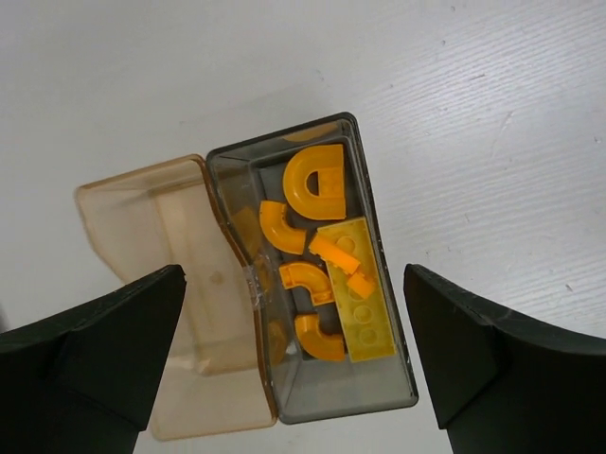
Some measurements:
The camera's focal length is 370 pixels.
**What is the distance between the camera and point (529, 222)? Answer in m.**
about 0.237 metres

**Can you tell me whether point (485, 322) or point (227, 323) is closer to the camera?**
point (485, 322)

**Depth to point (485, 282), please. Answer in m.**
about 0.246 metres

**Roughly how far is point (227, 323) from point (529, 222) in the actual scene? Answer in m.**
about 0.219 metres

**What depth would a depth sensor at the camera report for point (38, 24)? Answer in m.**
about 0.260 metres

